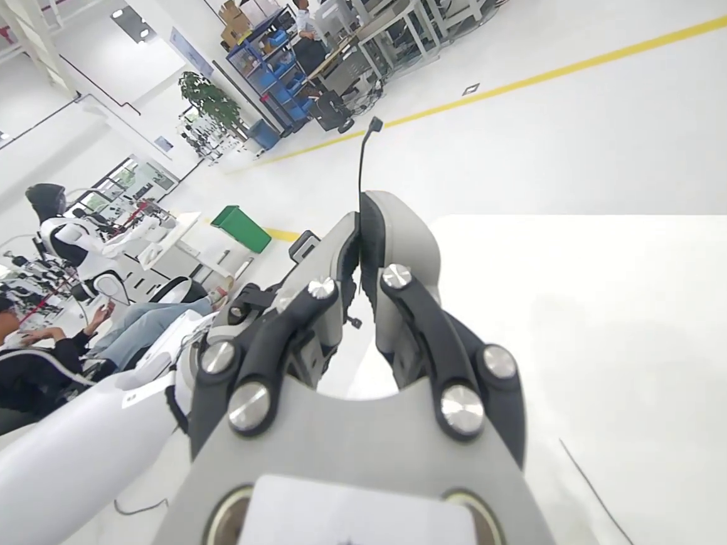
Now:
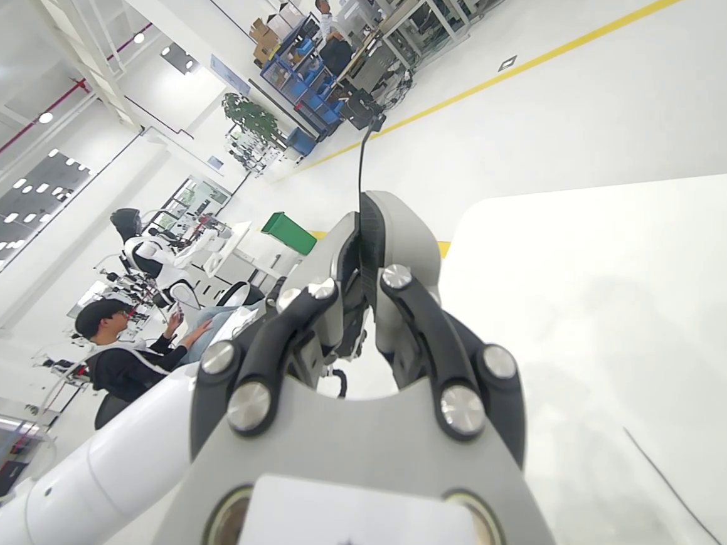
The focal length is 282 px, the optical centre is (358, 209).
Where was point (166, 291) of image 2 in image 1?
[89, 282]
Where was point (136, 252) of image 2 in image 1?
[55, 235]
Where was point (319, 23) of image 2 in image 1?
[295, 17]
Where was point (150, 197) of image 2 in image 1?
[78, 173]
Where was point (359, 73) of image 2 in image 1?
[331, 74]
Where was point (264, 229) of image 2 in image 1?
[214, 222]
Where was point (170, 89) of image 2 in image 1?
[118, 56]
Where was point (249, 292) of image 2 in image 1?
[190, 289]
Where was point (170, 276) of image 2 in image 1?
[95, 265]
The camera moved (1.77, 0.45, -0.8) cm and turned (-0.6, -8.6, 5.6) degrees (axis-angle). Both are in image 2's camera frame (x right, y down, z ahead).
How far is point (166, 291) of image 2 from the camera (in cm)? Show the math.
Match in image 1: (89, 282)
Lens distortion: small
Corrected for the turn = (89, 282) rotated by (0.6, 8.6, -5.6) degrees = (168, 292)
Disparity in x = 168 - 166 = 2 px, too small to triangulate
Estimated depth ~ 240.1 cm
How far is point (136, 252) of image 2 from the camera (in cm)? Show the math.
Match in image 1: (55, 235)
Lens distortion: small
Corrected for the turn = (55, 235) rotated by (0.6, 8.6, -5.6) degrees = (137, 253)
Disparity in x = 137 - 136 = 1 px, too small to triangulate
Estimated depth ~ 217.2 cm
